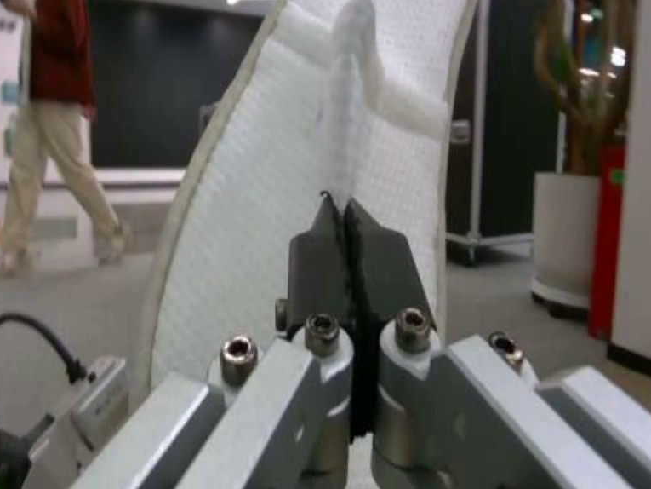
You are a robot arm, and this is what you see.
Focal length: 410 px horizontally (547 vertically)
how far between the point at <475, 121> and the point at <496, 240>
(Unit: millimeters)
approx 562mm

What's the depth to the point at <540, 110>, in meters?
Estimated at 2.594m.

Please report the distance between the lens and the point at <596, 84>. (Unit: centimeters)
Close to 180.8cm.

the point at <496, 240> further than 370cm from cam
no

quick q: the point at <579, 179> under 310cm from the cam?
yes

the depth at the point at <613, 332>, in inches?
Roughly 58.0in from the viewpoint.

